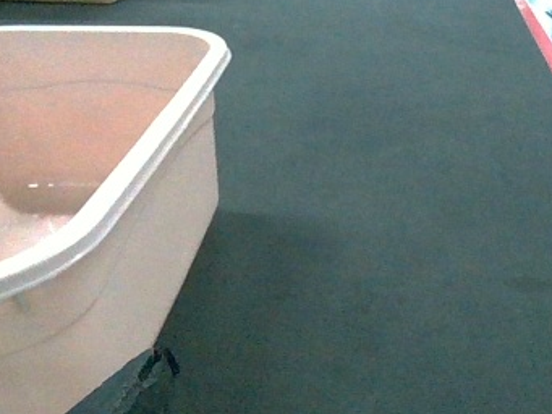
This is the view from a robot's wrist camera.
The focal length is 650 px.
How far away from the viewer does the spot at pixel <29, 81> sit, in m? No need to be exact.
About 0.55 m from the camera.
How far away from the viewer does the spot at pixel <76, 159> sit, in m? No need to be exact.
About 0.57 m from the camera.
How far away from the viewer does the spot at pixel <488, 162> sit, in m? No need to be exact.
About 0.64 m from the camera.
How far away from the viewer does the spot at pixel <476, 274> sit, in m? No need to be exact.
About 0.47 m from the camera.
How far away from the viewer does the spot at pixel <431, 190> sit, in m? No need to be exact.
About 0.60 m from the camera.
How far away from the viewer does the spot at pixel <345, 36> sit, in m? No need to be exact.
About 1.05 m from the camera.
